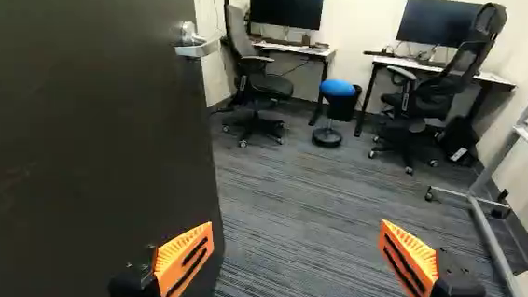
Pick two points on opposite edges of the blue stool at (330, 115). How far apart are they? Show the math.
Real span ≈ 62.0 cm
Edge pixels: (320, 145), (343, 80)
Span in the image = √((343 − 320)² + (145 − 80)²) = 69 px
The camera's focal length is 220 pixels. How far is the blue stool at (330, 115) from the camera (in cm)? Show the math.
Distance from the camera = focal length × real span ÷ span in the image = 220 × 62.0 ÷ 69 = 197.7 cm
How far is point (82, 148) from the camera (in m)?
0.300
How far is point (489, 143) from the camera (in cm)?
207.2
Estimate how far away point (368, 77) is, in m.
2.656
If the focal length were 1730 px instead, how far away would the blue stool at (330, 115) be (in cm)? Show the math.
Distance from the camera = focal length × real span ÷ span in the image = 1730 × 62.0 ÷ 69 = 1554.5 cm
